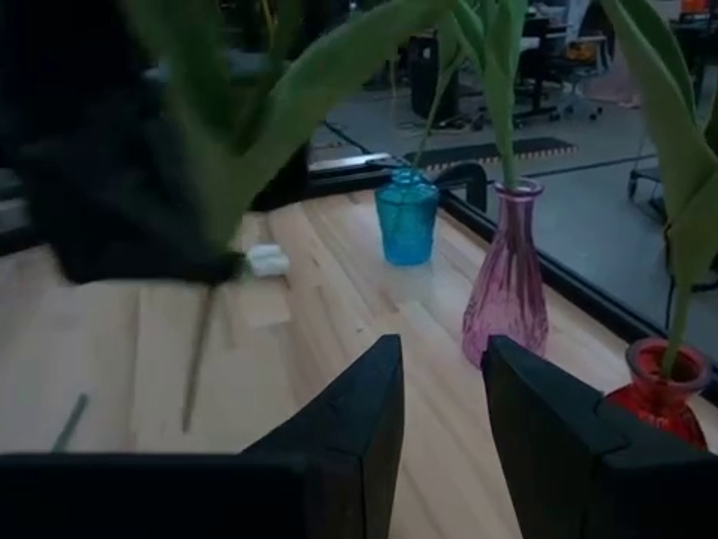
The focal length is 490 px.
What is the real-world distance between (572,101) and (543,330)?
16.646 feet

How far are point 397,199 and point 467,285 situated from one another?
0.375 feet

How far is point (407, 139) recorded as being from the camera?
151.90 inches

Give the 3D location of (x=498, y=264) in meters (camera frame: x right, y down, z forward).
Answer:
(0.104, -0.004, 0.353)

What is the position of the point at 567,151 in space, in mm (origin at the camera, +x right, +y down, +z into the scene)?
(1611, -906, 3619)

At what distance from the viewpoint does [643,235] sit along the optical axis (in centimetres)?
233.4

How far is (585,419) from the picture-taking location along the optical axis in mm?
64

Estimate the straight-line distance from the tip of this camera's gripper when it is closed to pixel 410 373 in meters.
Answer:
0.279

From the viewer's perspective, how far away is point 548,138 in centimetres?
397.6

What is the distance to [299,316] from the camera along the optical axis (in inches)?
18.08

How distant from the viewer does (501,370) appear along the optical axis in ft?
0.288

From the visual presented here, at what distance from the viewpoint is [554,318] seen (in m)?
0.429

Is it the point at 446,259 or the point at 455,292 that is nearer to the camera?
the point at 455,292

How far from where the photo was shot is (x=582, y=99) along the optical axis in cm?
467.5

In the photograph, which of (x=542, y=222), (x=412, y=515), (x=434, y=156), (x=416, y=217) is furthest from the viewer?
(x=434, y=156)

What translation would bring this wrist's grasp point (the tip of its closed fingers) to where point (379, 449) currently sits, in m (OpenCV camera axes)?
(-0.018, 0.007, -0.039)

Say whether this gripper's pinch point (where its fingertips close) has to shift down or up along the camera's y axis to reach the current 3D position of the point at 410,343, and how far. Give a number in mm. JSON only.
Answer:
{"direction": "down", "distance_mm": 44}

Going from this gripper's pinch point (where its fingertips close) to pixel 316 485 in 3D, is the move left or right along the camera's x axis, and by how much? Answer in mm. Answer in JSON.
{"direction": "left", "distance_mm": 24}

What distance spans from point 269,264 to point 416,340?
19.9 centimetres

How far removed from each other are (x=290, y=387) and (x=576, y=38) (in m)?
5.117

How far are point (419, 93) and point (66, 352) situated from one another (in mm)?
4557

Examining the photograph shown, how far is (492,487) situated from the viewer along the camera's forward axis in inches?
11.21

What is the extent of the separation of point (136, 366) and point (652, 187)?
10.486ft

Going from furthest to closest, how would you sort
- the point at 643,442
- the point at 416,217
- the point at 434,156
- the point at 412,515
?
the point at 434,156, the point at 416,217, the point at 412,515, the point at 643,442

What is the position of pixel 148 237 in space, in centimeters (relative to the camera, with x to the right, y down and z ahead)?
(-7.0, -1.1, 17.1)

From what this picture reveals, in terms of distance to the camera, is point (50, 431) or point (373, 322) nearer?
point (50, 431)

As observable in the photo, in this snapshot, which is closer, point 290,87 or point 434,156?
point 290,87
